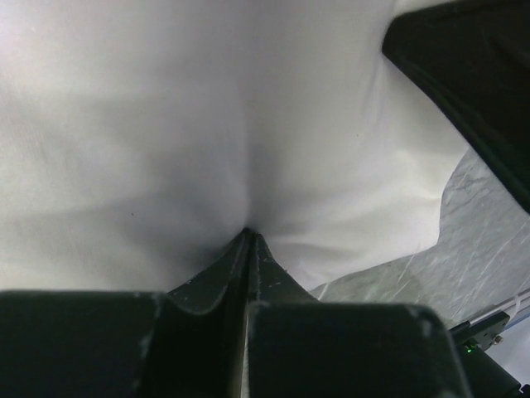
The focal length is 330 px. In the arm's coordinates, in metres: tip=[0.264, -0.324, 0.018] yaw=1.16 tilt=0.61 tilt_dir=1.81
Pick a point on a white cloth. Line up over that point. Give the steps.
White cloth: at (168, 124)
Spot straight below the gripper: (250, 239)
Gap right in the picture ≈ -0.031 m
Gap up in the picture ≈ 0.059 m
Picture right, in the arm's axes = (cos(yaw), sin(yaw)) = (cos(1.16), sin(1.16)) = (0.399, 0.917)
Picture up, in the arm's axes = (-sin(yaw), cos(yaw)) = (-0.917, 0.399)
Move = gap right * picture right + gap up * picture up = -0.031 * (0.399, 0.917) + 0.059 * (-0.917, 0.399) = (-0.066, -0.005) m
Goal = tip + move = (0.264, -0.324) + (-0.066, -0.005) = (0.198, -0.329) m
Distance to move = sqrt((-0.066)^2 + (-0.005)^2) = 0.066 m
Already lined up (within 0.02 m)? 0.066 >= 0.02, so no
